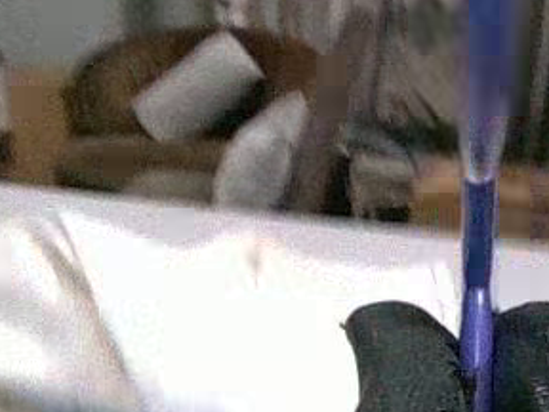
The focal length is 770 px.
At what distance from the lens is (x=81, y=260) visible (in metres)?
0.31

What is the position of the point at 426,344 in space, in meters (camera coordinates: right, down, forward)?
(0.016, 0.015, 0.082)

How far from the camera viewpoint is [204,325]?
0.29m

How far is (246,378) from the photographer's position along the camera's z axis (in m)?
0.27

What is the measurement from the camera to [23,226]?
0.33 metres

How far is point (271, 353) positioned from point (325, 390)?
0.03 m

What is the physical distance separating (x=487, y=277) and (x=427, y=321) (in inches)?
0.41

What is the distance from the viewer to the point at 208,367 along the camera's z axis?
27.4cm

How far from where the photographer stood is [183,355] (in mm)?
279

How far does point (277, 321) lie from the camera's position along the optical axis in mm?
298

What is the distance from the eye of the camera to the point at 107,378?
0.30m

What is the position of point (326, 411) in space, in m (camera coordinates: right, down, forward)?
(0.018, 0.070, 0.261)
